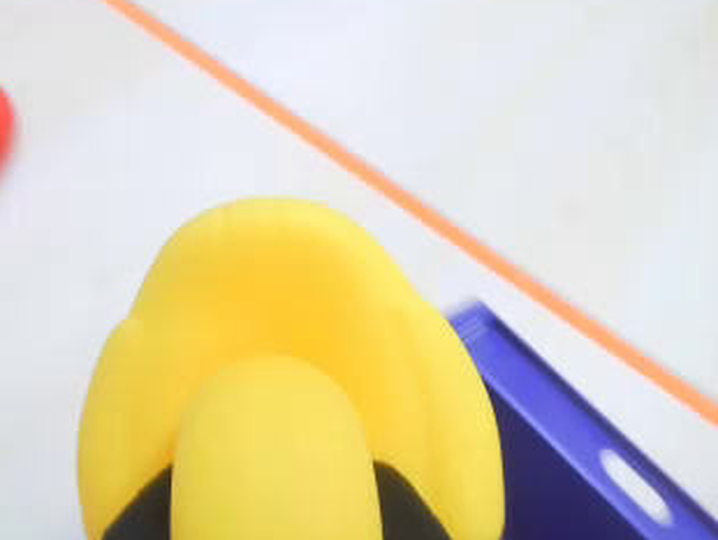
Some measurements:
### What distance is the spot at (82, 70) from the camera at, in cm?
29.8cm

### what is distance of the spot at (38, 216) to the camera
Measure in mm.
254mm

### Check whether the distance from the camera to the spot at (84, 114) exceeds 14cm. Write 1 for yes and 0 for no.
1

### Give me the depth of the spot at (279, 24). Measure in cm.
33.5cm

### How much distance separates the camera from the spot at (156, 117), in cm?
29.2cm

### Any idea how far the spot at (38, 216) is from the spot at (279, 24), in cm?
13.9cm

